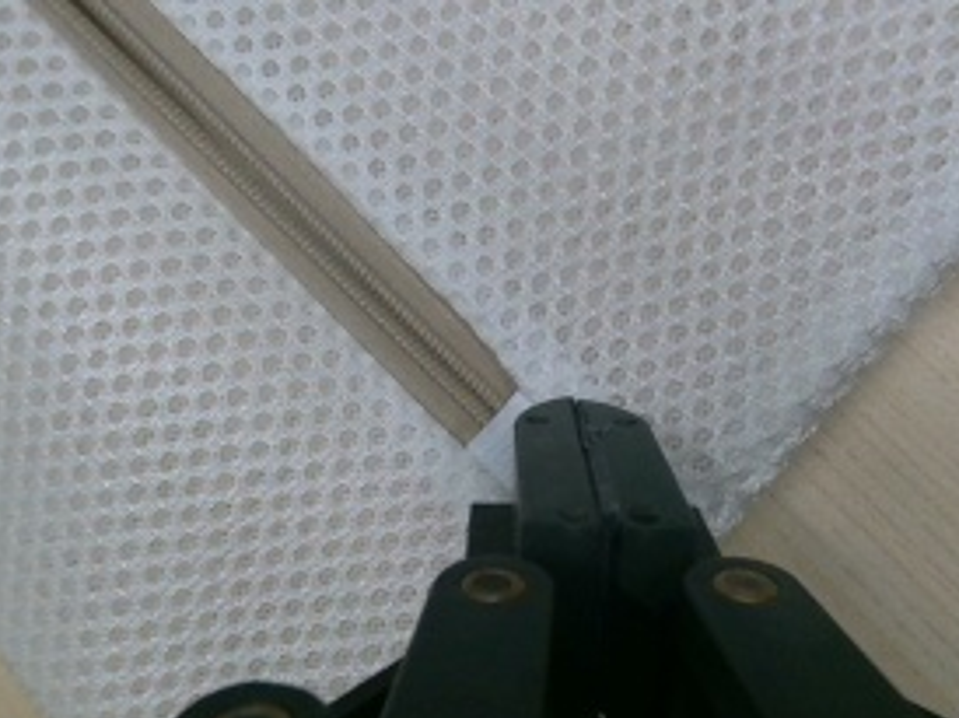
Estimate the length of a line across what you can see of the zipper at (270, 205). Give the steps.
Physical size ≈ 1.5 cm
Edges: (246, 229), (314, 163)
Size in pixels = √((314 − 246)² + (229 − 163)²) = 95 px
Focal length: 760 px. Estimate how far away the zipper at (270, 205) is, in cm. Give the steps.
Distance from the camera = focal length × physical size ÷ size in pixels = 760 × 1.5 ÷ 95 = 12.0 cm
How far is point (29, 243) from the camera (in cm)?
12.9
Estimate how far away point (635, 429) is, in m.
0.090
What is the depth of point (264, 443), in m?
0.119
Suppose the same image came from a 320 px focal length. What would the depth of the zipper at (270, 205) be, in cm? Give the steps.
Distance from the camera = focal length × physical size ÷ size in pixels = 320 × 1.5 ÷ 95 = 5.1 cm
